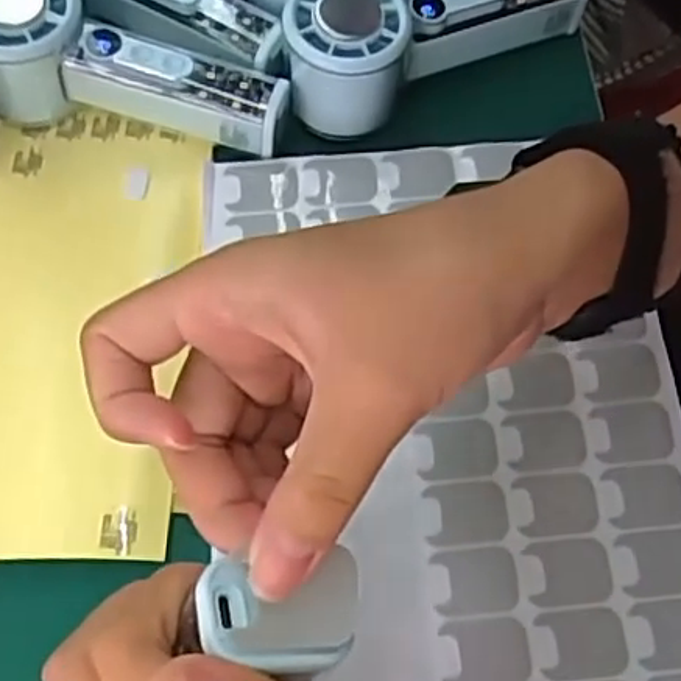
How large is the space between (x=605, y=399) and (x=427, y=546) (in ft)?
0.323

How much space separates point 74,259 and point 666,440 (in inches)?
10.79

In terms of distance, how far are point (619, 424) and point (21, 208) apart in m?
0.286

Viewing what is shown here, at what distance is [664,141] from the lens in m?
0.269

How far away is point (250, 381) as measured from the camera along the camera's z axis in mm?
248

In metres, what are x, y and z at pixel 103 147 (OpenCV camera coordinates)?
(-0.115, -0.094, 0.446)

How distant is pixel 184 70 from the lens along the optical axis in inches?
16.19

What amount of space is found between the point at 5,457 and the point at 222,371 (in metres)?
0.188

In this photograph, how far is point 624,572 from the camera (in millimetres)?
354

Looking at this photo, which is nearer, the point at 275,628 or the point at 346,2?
the point at 275,628

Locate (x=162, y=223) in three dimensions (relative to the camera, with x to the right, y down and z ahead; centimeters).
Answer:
(-8.4, -5.5, 43.3)

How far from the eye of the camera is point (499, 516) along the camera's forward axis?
36.5 cm

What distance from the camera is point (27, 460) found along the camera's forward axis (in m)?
0.395

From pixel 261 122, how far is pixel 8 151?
4.98 inches

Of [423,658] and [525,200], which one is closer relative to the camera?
[525,200]

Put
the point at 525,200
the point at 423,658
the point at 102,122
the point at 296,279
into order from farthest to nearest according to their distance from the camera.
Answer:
the point at 102,122 > the point at 423,658 > the point at 525,200 > the point at 296,279

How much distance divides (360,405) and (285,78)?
0.828ft

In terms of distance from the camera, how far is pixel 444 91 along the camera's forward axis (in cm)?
45.6

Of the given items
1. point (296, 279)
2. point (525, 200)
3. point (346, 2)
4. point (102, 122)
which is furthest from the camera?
point (102, 122)

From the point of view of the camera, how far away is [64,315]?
412mm

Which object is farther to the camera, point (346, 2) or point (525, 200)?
point (346, 2)

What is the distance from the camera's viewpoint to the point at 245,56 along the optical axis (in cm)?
42.7

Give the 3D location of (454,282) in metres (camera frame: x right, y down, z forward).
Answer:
(0.028, -0.014, 0.218)
